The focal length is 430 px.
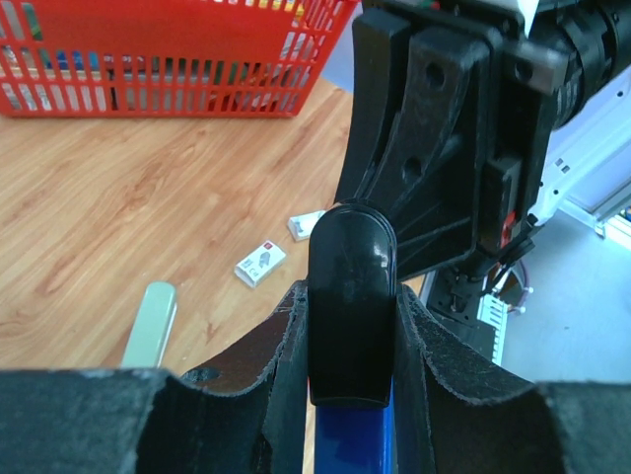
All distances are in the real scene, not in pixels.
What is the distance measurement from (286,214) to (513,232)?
0.416 metres

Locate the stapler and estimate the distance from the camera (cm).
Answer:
(353,297), 12.7 cm

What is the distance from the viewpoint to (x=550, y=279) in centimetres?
64.9

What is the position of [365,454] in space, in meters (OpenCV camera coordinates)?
(0.016, 0.070, 0.136)

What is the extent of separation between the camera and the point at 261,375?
7.4 cm

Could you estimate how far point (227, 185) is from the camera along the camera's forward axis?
57.7 centimetres

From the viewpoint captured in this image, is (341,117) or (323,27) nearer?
(323,27)

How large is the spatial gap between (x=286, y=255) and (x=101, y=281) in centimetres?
19.6

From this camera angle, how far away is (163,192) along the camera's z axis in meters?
0.541

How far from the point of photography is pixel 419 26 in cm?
13.6

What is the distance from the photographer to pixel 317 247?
13.0 cm

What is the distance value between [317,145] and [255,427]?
63.6 centimetres

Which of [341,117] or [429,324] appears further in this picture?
[341,117]

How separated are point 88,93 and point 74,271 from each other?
0.220 m

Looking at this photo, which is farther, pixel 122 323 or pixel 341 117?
pixel 341 117

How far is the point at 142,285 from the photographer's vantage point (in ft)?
1.536

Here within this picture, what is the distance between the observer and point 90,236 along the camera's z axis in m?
0.483

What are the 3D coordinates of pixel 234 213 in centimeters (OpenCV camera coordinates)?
(-10.1, -2.9, 55.3)
